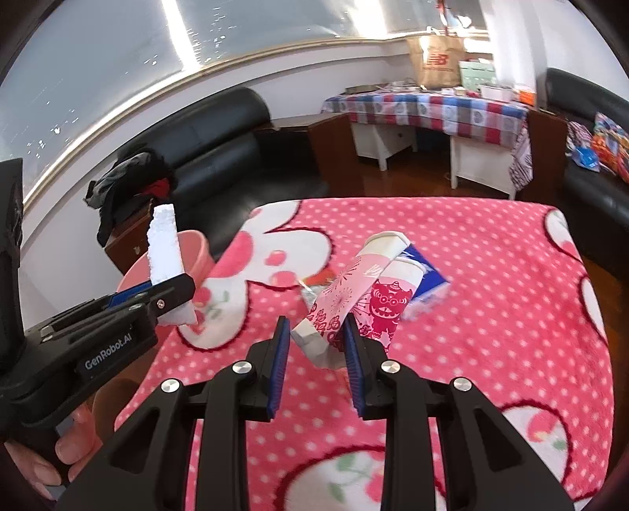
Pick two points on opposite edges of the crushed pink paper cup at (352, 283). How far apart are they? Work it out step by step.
Physical size: about 7.9 cm
Edges: (311, 361), (380, 232)
Apparent size = sqrt((380 - 311)^2 + (361 - 232)^2) = 146 px
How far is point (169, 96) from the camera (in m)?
0.871
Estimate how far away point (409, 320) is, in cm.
21.3
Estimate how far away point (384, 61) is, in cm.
154.5
